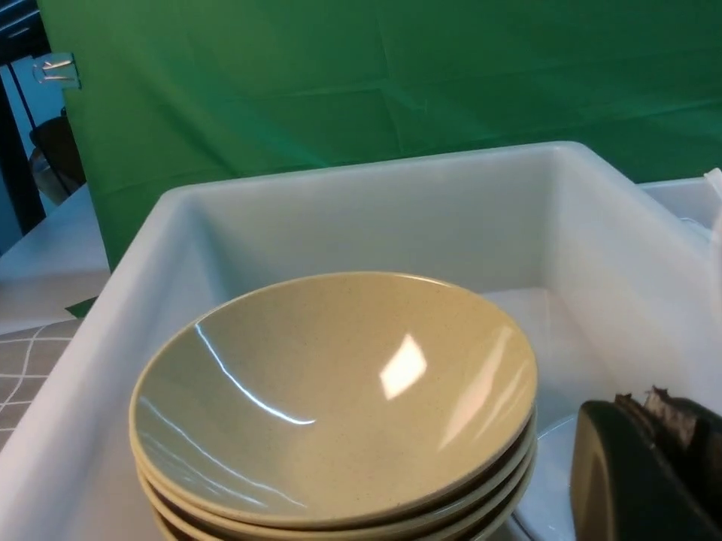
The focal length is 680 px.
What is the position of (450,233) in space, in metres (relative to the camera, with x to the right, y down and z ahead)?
(0.088, -0.037, 0.664)

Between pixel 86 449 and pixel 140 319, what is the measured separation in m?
0.117

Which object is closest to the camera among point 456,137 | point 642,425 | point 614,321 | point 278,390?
point 642,425

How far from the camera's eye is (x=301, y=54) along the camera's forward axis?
25.30 inches

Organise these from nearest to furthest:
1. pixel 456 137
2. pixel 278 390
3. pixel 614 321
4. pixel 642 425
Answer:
1. pixel 642 425
2. pixel 278 390
3. pixel 614 321
4. pixel 456 137

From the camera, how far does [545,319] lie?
0.640 meters

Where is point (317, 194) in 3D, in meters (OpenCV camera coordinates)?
(-0.042, -0.072, 0.643)

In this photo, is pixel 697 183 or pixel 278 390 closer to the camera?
pixel 278 390

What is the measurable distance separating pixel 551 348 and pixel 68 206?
0.756 meters

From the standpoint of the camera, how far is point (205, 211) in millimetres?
646

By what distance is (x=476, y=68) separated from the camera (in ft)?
2.128

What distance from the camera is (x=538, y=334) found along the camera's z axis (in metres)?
0.619

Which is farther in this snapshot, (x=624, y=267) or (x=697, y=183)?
(x=697, y=183)

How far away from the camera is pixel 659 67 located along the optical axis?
647mm

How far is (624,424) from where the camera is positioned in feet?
0.337

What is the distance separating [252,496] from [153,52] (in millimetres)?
452

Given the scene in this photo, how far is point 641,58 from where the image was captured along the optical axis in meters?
0.644

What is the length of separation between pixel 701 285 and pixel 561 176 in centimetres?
24.5

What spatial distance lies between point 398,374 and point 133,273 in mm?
196

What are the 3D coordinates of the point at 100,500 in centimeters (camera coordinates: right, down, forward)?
(-13.3, 11.7, 34.9)

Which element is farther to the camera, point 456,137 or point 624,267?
point 456,137

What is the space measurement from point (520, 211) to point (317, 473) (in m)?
0.369

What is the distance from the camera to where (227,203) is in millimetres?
644
